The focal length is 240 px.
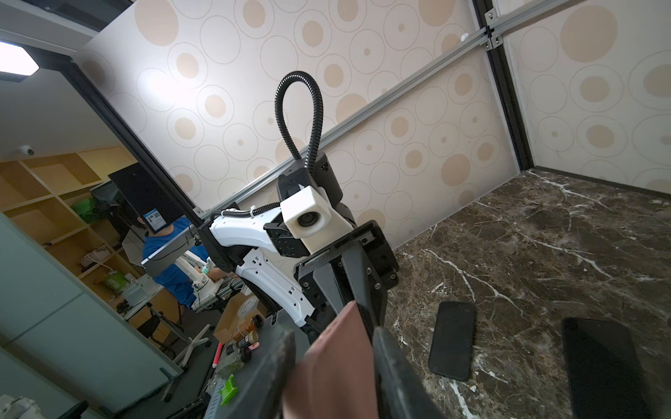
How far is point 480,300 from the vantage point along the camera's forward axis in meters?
0.51

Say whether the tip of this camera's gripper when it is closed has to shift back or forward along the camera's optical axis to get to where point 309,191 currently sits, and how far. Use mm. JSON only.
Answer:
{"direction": "forward", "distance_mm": 94}

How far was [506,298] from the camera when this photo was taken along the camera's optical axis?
485 millimetres

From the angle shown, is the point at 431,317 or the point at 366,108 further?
the point at 366,108

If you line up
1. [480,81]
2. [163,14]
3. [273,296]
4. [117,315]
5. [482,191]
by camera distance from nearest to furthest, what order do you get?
1. [273,296]
2. [163,14]
3. [480,81]
4. [482,191]
5. [117,315]

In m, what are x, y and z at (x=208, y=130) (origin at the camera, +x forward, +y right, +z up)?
(0.698, -0.378, 0.214)

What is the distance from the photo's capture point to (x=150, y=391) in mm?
2265

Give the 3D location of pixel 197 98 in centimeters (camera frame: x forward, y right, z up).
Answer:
(67.0, -39.5, 29.1)

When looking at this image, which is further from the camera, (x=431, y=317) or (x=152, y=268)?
(x=152, y=268)

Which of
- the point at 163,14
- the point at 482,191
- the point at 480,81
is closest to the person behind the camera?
the point at 163,14

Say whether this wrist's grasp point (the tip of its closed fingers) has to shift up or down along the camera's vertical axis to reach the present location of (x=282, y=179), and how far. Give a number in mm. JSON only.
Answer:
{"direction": "up", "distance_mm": 73}

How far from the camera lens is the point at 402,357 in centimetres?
7.5

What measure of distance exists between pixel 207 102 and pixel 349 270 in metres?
0.69

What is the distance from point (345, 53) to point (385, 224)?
0.53 metres

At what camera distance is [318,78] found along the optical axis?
2.245ft

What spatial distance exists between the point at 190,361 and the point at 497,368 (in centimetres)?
293.5

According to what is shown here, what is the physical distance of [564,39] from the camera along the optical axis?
21.04 inches

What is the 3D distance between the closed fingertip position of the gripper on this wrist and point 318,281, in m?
0.12

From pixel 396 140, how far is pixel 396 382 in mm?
760

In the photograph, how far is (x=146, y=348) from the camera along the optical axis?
2121 mm

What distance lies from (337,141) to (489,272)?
528 millimetres

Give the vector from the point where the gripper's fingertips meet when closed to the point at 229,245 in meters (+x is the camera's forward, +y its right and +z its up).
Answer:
(0.361, -0.204, -0.019)

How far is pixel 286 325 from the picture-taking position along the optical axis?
31.50 inches

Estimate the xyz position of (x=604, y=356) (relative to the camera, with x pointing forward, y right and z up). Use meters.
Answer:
(0.340, 0.391, -0.203)

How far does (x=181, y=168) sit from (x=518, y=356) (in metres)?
0.92

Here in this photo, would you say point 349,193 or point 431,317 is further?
point 349,193

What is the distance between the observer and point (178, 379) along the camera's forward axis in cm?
224.3
